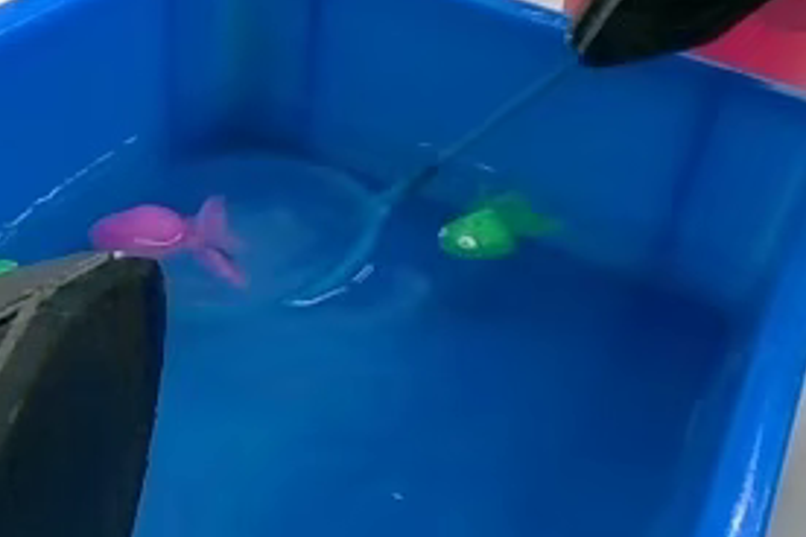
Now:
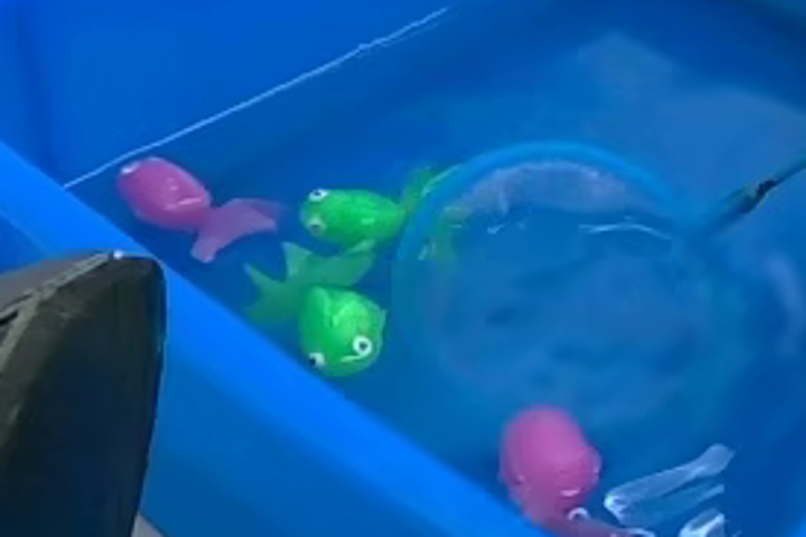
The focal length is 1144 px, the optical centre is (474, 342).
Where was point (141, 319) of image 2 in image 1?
on the gripper
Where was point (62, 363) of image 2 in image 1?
on the gripper
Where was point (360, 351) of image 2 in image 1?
out of view
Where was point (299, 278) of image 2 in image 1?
out of view
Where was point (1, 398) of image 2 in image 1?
on the gripper
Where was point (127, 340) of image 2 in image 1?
on the gripper
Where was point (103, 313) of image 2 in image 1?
on the gripper
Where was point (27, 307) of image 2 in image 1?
on the gripper
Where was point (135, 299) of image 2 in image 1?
on the gripper
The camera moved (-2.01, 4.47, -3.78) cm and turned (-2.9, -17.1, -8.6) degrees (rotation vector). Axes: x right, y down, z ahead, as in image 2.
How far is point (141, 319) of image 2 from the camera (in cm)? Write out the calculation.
In image 1: it moves with the camera, so can't triangulate
Depth ≈ 9.2 cm
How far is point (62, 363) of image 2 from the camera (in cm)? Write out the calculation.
In image 1: it moves with the camera, so can't triangulate
Depth ≈ 7.2 cm
